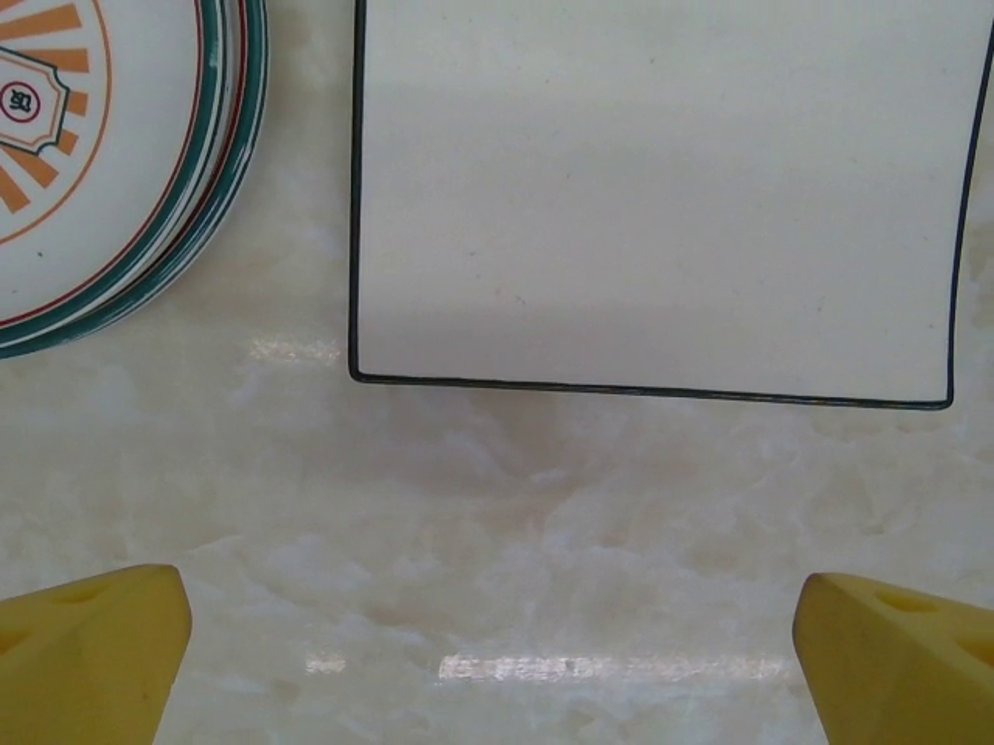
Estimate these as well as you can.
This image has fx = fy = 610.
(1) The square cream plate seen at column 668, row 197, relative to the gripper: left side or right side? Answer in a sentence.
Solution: Aligning the TCP with the square cream plate seen at column 668, row 197 requires a shift to the right.
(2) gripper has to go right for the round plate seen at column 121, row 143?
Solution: no
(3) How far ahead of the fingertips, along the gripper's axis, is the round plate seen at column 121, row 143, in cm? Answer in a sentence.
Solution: The forward distance from the fingertips along the approach axis to the round plate seen at column 121, row 143 is 12.1 cm.
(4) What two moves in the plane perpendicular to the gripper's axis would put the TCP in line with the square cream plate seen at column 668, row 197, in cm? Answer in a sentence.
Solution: To center the square cream plate seen at column 668, row 197 on the tool axis, the gripper moves 6.5 cm right and 3.3 cm up.
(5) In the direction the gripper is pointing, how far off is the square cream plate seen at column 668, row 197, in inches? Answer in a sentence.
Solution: For the fingertips to be even with the square cream plate seen at column 668, row 197, the arm must advance 6.4 in.
